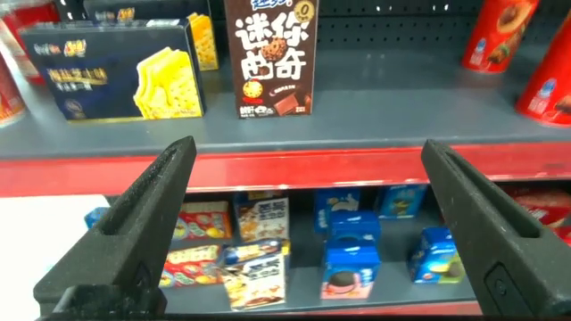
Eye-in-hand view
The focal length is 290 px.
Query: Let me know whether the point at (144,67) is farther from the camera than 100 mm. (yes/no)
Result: Yes
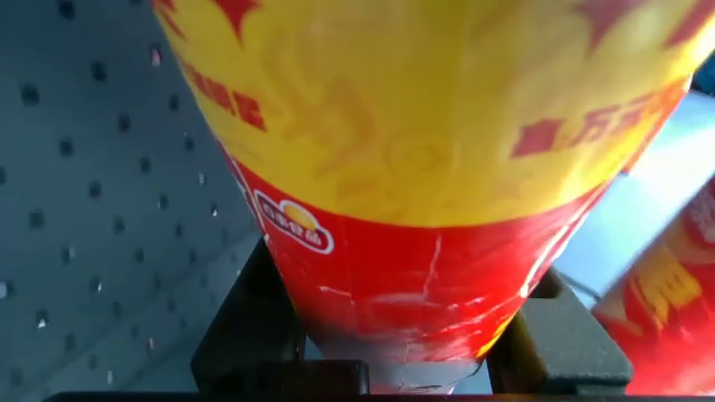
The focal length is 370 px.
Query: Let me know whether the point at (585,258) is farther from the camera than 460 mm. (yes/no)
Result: No
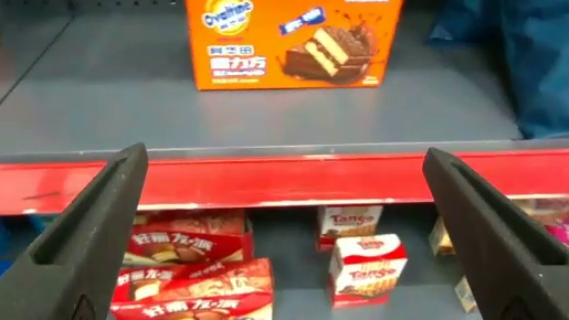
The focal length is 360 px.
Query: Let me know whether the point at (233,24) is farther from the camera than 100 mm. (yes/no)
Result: Yes
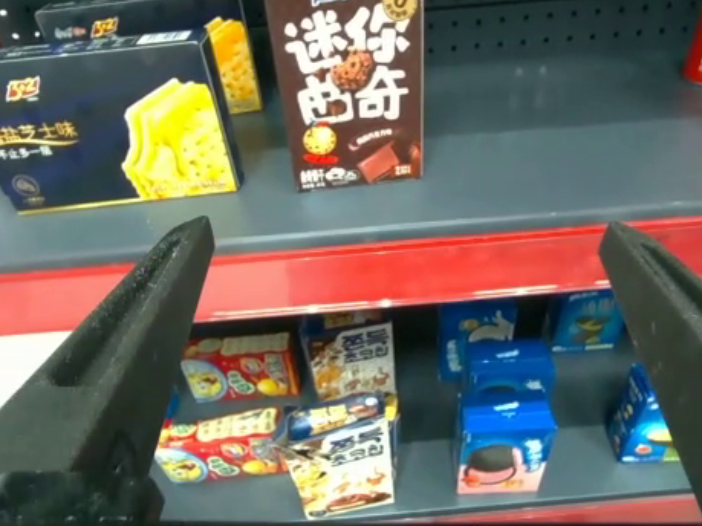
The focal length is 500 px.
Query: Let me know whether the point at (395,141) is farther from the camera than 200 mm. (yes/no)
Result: Yes
